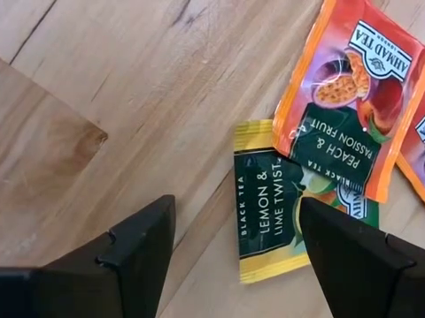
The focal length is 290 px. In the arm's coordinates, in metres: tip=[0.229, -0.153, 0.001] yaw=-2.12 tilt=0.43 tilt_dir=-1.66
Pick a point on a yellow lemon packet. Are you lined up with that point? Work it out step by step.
Yellow lemon packet: at (273, 220)
Where the gripper would land: (243, 211)
Offset right in the image: about 0.013 m
Offset up in the image: about -0.006 m
Image right, in the arm's axes = (cos(yaw), sin(yaw)) = (cos(-2.12), sin(-2.12)) = (-0.522, -0.853)
Image up, in the arm's axes = (-sin(yaw), cos(yaw)) = (0.853, -0.522)
Move = offset right * image right + offset up * image up = 0.013 * (-0.522, -0.853) + (-0.006) * (0.853, -0.522) = (-0.012, -0.008) m
New position = tip + move = (0.229, -0.153) + (-0.012, -0.008) = (0.217, -0.161) m
Length of the move = sqrt((-0.012)^2 + (-0.008)^2) = 0.014 m
Lined up (within 0.02 m)? 0.014 < 0.02, so yes
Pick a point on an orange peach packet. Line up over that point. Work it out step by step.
Orange peach packet: at (348, 97)
Where the gripper would land: (243, 211)
Offset right in the image: about 0.045 m
Offset up in the image: about 0.043 m
Image right, in the arm's axes = (cos(yaw), sin(yaw)) = (cos(-2.12), sin(-2.12)) = (-0.522, -0.853)
Image up, in the arm's axes = (-sin(yaw), cos(yaw)) = (0.853, -0.522)
Move = offset right * image right + offset up * image up = 0.045 * (-0.522, -0.853) + 0.043 * (0.853, -0.522) = (0.013, -0.061) m
New position = tip + move = (0.229, -0.153) + (0.013, -0.061) = (0.242, -0.214) m
Length of the move = sqrt(0.013^2 + (-0.061)^2) = 0.062 m
Lined up already (within 0.02 m)? 0.062 >= 0.02, so no
